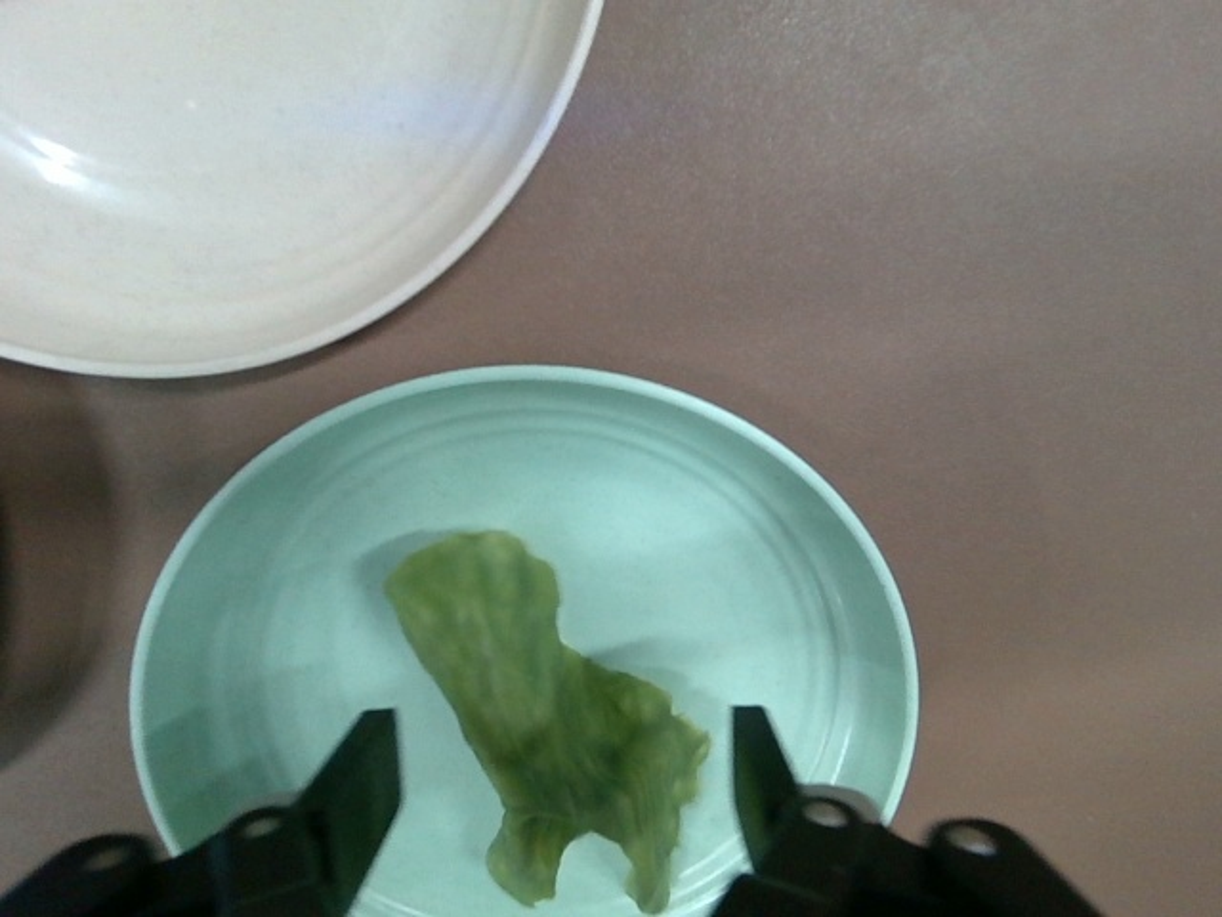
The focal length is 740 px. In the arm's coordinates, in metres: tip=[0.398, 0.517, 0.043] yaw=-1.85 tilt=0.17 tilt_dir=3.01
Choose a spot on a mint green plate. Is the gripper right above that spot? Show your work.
Mint green plate: pixel (764, 554)
Going straight down, the gripper lands at: (571, 621)
Error right in the image ~ 0.054 m
Error up in the image ~ 0.020 m
Image right, in the arm's axes = (cos(yaw), sin(yaw)) = (cos(-1.85), sin(-1.85)) = (-0.276, -0.961)
Image up, in the arm's axes = (-sin(yaw), cos(yaw)) = (0.961, -0.276)
Move = error right * image right + error up * image up = 0.054 * (-0.276, -0.961) + 0.020 * (0.961, -0.276) = (0.004, -0.057) m
Target = tip + move = (0.398, 0.517) + (0.004, -0.057) = (0.402, 0.460) m
Distance to move = sqrt(0.004**2 + (-0.057)**2) = 0.057 m
Lined up (within 0.02 m)? 0.057 >= 0.02, so no
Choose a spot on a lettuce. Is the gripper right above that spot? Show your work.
Lettuce: pixel (543, 719)
Going straight down, the gripper lands at: (571, 621)
Error right in the image ~ -0.008 m
Error up in the image ~ -0.017 m
Image right, in the arm's axes = (cos(yaw), sin(yaw)) = (cos(-1.85), sin(-1.85)) = (-0.276, -0.961)
Image up, in the arm's axes = (-sin(yaw), cos(yaw)) = (0.961, -0.276)
Move = error right * image right + error up * image up = -0.008 * (-0.276, -0.961) + (-0.017) * (0.961, -0.276) = (-0.014, 0.012) m
Target = tip + move = (0.398, 0.517) + (-0.014, 0.012) = (0.384, 0.529) m
Distance to move = sqrt((-0.014)**2 + 0.012**2) = 0.018 m
Lined up (within 0.02 m)? 0.018 < 0.02, so yes
